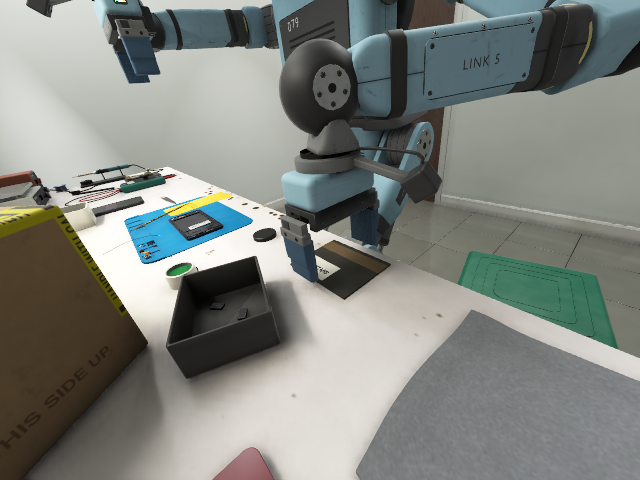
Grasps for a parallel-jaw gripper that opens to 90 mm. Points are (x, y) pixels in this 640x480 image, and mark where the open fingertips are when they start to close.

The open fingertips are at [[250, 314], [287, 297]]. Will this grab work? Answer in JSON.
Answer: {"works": true}

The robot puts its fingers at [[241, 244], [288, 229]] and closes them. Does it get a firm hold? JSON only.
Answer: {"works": true}

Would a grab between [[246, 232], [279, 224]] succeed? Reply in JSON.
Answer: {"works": false, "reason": "misses"}

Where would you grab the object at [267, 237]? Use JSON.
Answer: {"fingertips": [[247, 240], [282, 232]]}

